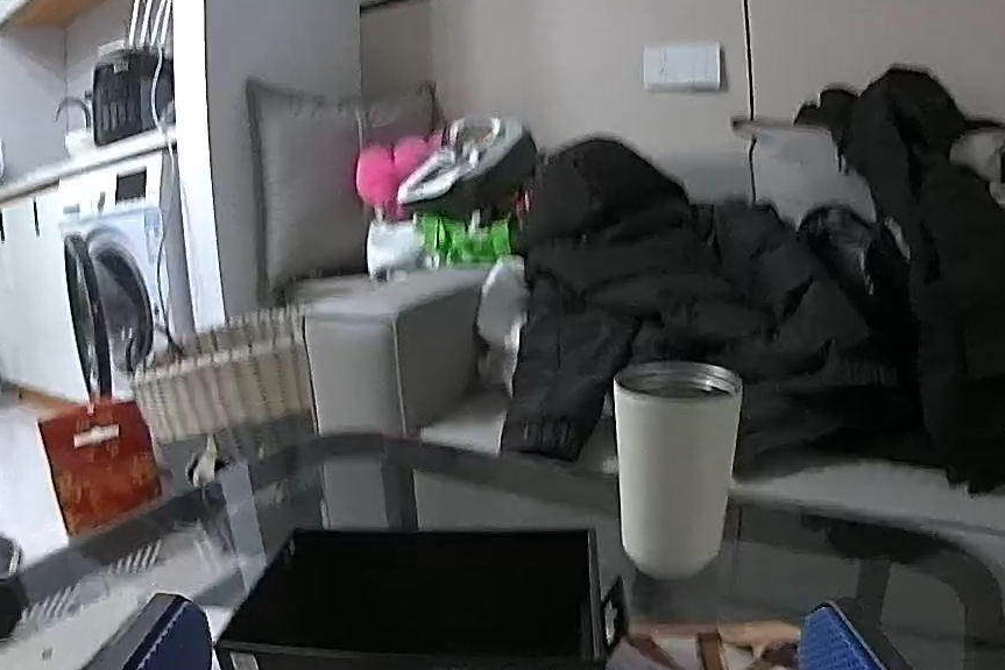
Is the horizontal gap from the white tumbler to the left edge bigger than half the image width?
yes
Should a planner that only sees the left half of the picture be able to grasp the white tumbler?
no
